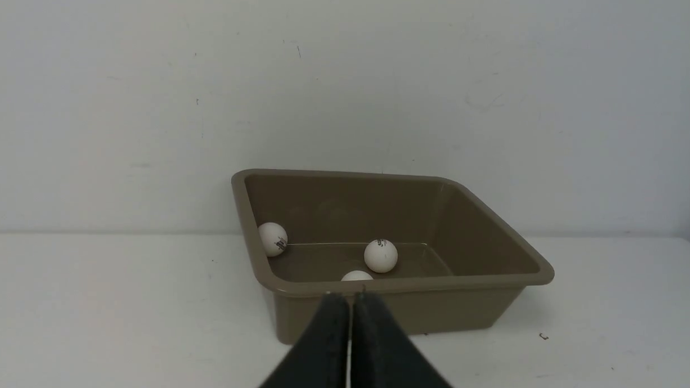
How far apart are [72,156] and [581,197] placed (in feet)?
2.214

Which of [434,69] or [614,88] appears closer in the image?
[434,69]

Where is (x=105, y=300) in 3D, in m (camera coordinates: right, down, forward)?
(-0.227, 0.101, 0.479)

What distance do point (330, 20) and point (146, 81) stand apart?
0.636 feet

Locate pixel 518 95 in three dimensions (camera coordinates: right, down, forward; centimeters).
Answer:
(21.6, -12.3, 63.9)

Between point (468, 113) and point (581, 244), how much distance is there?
1.117ft

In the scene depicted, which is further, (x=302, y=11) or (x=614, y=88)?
(x=614, y=88)

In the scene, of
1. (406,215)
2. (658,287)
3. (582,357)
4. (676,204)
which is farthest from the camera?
(676,204)

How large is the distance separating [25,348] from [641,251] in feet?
2.834

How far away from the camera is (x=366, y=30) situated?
542 millimetres

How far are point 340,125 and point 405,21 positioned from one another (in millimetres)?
132

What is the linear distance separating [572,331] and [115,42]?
22.89 inches

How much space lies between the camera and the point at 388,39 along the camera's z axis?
554 millimetres

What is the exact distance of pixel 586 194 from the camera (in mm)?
760

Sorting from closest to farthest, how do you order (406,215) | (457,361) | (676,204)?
1. (457,361)
2. (406,215)
3. (676,204)

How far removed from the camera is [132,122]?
517mm

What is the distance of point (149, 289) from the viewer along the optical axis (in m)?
0.506

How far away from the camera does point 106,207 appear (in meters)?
0.553

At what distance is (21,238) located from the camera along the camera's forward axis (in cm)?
52.9

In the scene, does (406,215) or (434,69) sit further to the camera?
(406,215)

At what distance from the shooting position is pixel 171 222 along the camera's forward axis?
583mm

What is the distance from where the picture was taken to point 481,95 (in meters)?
0.623

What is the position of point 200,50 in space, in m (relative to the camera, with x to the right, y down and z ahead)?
(-0.142, -0.142, 0.503)
